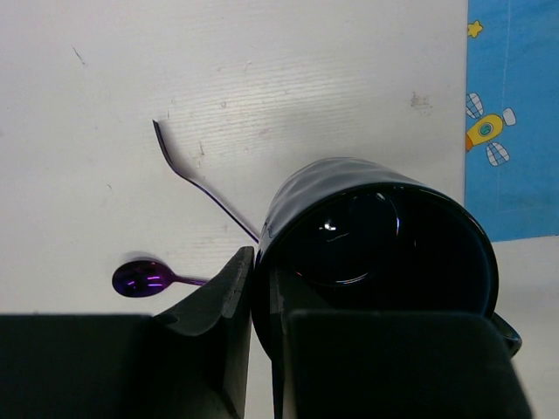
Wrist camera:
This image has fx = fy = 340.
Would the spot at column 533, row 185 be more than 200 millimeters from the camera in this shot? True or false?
true
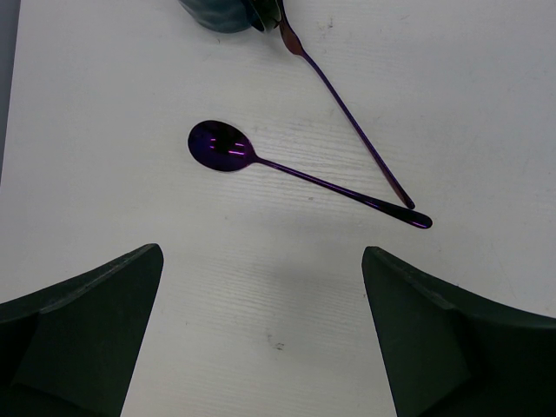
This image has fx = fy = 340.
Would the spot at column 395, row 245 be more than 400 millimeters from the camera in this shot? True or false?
false
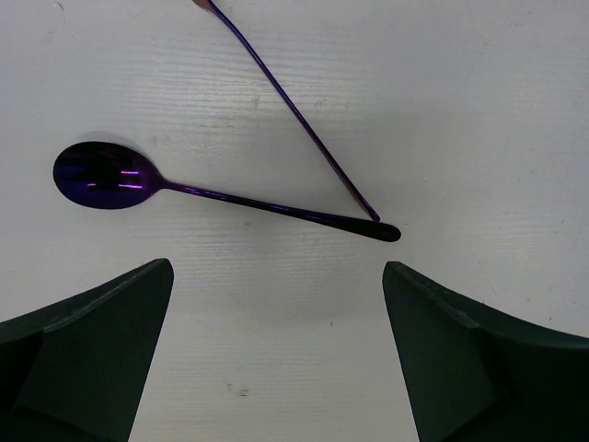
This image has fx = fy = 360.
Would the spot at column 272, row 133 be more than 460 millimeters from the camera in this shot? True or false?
false
